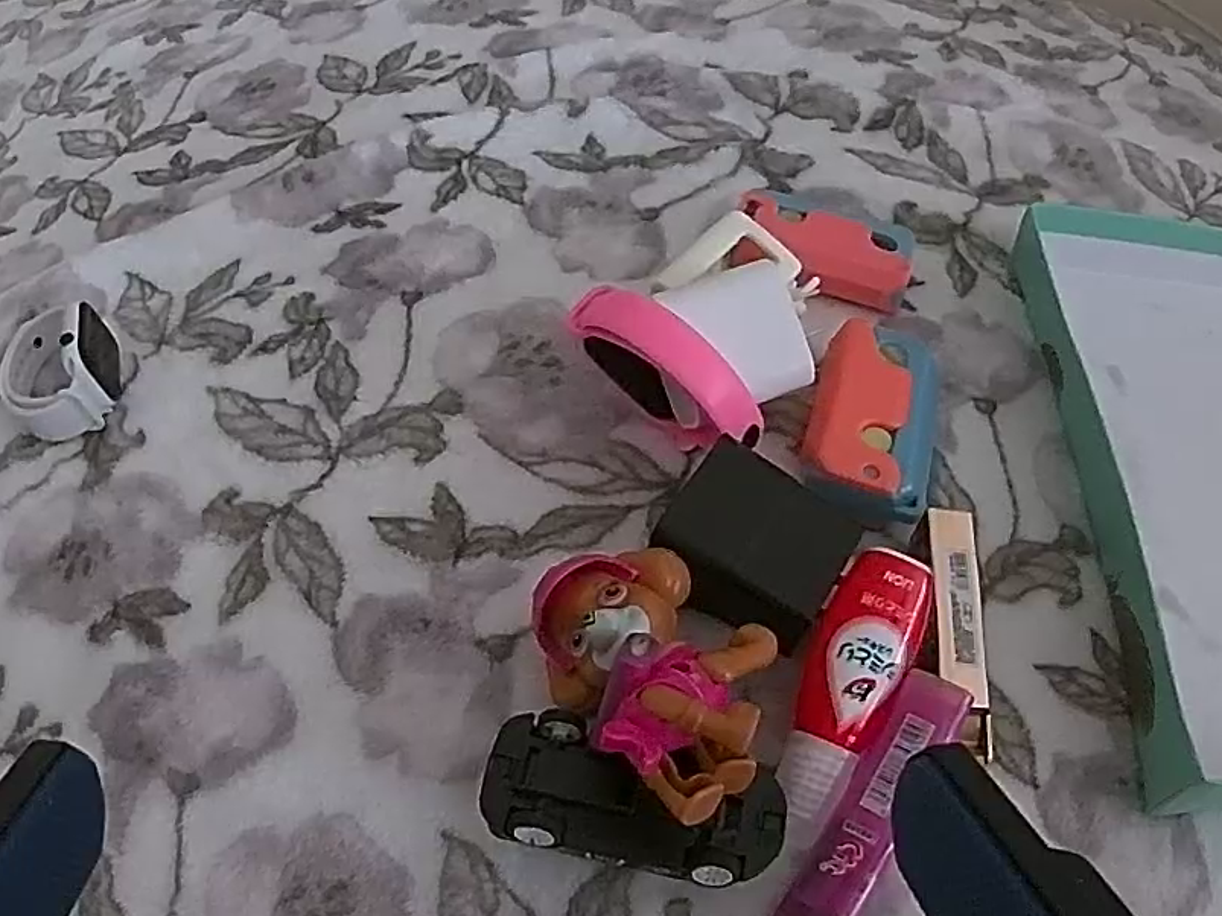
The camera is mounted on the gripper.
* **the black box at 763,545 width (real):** 5.0 cm
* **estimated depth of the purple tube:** 20.2 cm
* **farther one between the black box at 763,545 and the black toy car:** The black box
